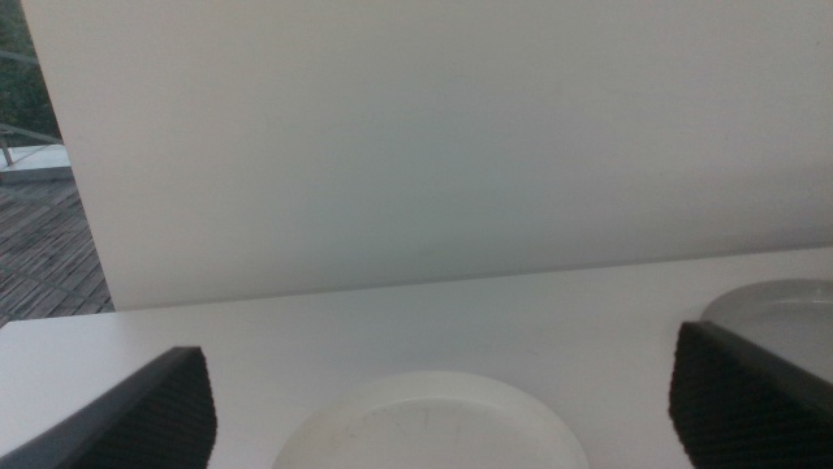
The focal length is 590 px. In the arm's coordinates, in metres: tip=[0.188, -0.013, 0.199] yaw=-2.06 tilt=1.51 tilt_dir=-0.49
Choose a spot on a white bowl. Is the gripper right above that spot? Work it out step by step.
White bowl: at (430, 424)
Spot straight below the gripper: below the image
Error right in the image: about 0.003 m
Error up in the image: about 0.220 m
Image right, in the arm's axes = (cos(yaw), sin(yaw)) = (cos(-2.06), sin(-2.06)) = (-0.470, -0.883)
Image up, in the arm's axes = (-sin(yaw), cos(yaw)) = (0.883, -0.470)
Move = error right * image right + error up * image up = 0.003 * (-0.470, -0.883) + 0.220 * (0.883, -0.470) = (0.193, -0.106) m
New position = tip + move = (0.188, -0.013) + (0.193, -0.106) = (0.381, -0.119) m
Distance to move = sqrt(0.193^2 + (-0.106)^2) = 0.220 m
Lined up (within 0.02 m)? 0.220 >= 0.02, so no
